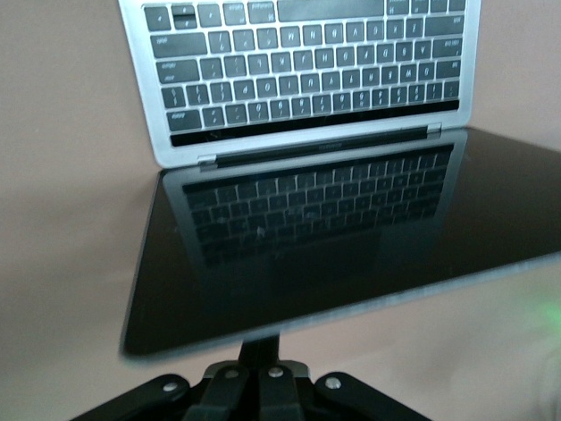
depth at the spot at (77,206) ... 28.9cm
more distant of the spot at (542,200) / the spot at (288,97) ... the spot at (288,97)
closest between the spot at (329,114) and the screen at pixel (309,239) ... the screen at pixel (309,239)
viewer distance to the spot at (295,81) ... 29.3cm
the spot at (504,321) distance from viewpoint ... 46.1cm
